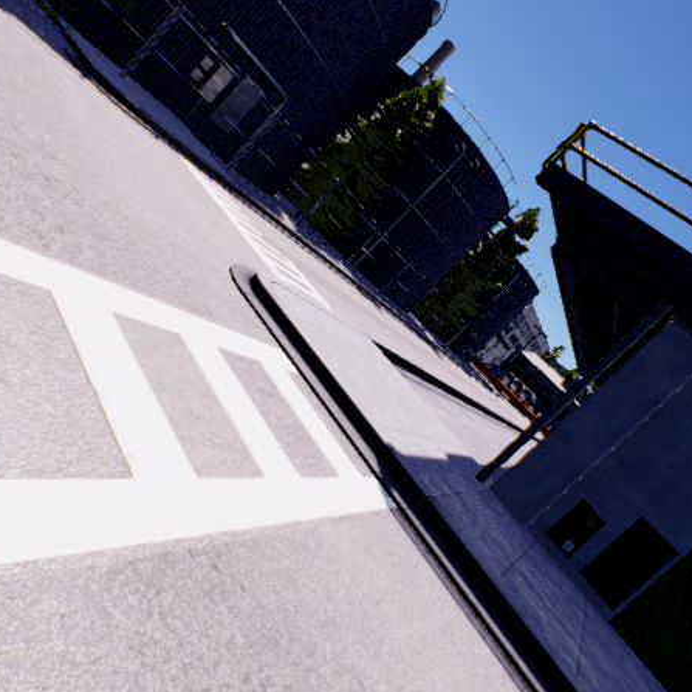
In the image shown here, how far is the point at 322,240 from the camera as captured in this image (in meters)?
31.7

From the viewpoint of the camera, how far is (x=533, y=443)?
44.1 metres

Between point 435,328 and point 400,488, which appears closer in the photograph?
point 400,488

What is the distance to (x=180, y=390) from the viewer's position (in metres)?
4.46

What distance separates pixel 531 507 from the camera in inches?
384

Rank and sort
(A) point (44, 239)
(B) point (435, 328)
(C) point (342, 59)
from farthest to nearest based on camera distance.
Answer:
(B) point (435, 328)
(C) point (342, 59)
(A) point (44, 239)

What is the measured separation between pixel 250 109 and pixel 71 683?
21711mm

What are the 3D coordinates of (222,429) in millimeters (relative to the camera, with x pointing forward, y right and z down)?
(4498, -1078, 725)

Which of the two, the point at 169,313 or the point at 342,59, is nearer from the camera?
the point at 169,313

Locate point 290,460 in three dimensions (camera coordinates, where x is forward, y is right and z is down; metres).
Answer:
(5.04, -0.54, 1.12)

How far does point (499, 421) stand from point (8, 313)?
32677 mm

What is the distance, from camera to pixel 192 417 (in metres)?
4.29

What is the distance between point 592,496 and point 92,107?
42.1 ft

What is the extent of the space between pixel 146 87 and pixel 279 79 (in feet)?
17.3

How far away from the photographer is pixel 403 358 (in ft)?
51.7

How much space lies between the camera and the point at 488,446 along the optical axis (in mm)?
16369

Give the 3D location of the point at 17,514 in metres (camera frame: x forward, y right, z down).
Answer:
(2.49, -1.54, 0.79)

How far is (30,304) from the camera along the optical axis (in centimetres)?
379

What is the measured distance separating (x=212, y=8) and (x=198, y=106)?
11.3 ft

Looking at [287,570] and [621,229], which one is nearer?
[287,570]

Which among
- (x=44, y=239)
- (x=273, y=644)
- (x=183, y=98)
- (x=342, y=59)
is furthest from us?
(x=342, y=59)

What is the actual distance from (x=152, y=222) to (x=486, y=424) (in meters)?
21.1

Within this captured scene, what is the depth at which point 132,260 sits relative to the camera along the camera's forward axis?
19.2 feet
